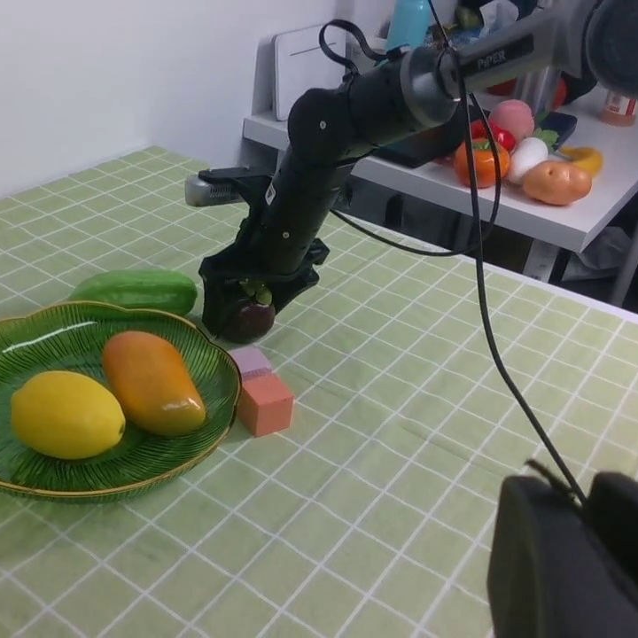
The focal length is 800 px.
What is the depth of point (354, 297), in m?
0.85
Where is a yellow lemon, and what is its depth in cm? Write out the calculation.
Pixel: (69, 422)
Opposite edges: (11, 415), (123, 415)
Apparent size = 123 - 11 = 112 px
Real size: about 7.9 cm
Depth = focal length * real size / apparent size = 800 * 7.9 / 112 = 56.4 cm
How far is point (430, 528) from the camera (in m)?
0.58
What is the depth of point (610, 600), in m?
0.09
